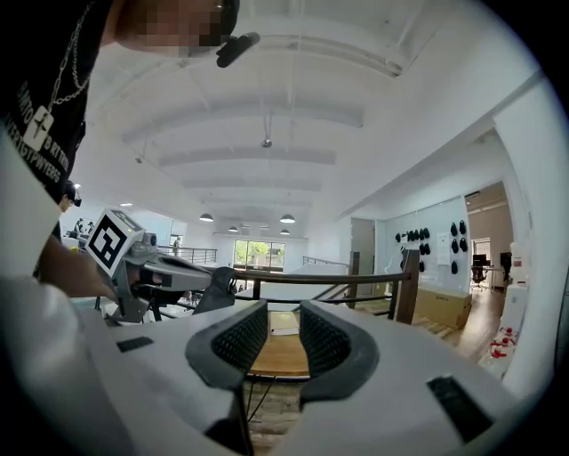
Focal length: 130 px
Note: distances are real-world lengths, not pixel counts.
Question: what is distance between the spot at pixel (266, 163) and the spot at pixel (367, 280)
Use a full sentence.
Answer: The spot at pixel (266, 163) and the spot at pixel (367, 280) sit about 3.675 m from each other.

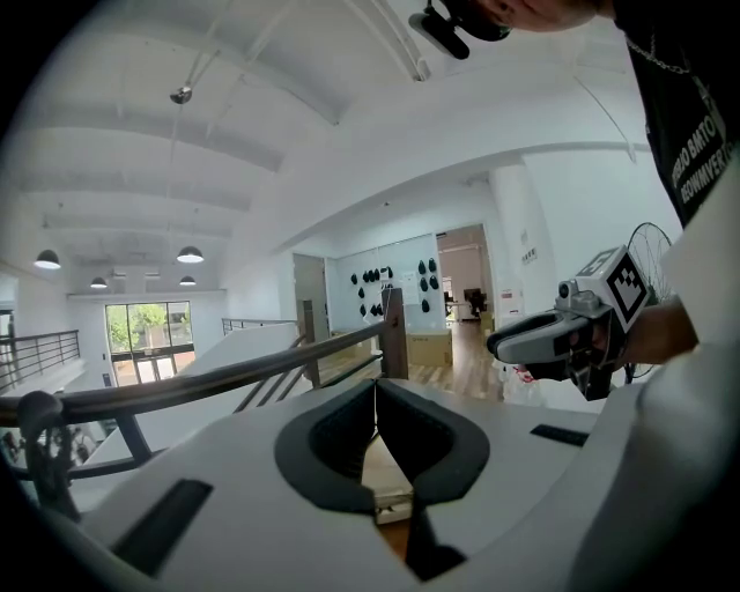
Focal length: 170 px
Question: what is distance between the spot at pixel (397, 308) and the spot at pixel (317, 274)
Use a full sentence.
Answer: The spot at pixel (397, 308) and the spot at pixel (317, 274) sit about 2.864 m from each other.

